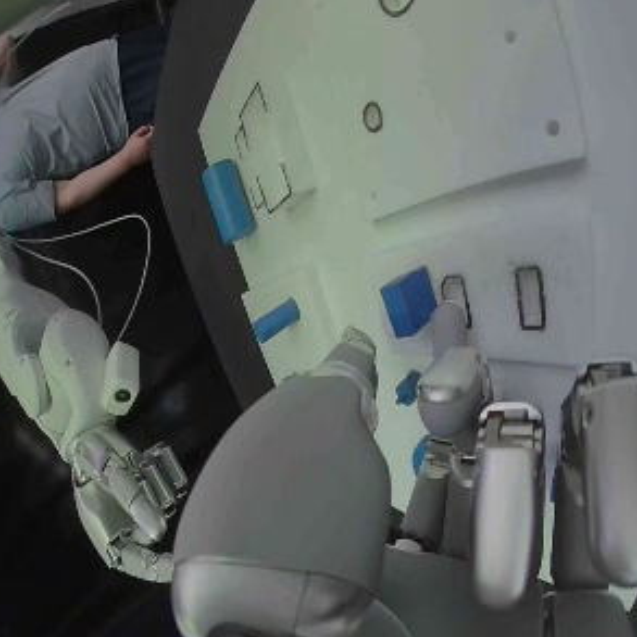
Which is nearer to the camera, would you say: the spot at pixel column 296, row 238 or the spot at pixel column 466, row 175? spot at pixel column 466, row 175
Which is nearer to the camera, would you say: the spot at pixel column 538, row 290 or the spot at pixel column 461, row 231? spot at pixel column 538, row 290
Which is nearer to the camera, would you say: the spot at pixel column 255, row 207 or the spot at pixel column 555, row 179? spot at pixel column 555, row 179
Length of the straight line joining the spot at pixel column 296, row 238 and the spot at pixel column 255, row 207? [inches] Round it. 2
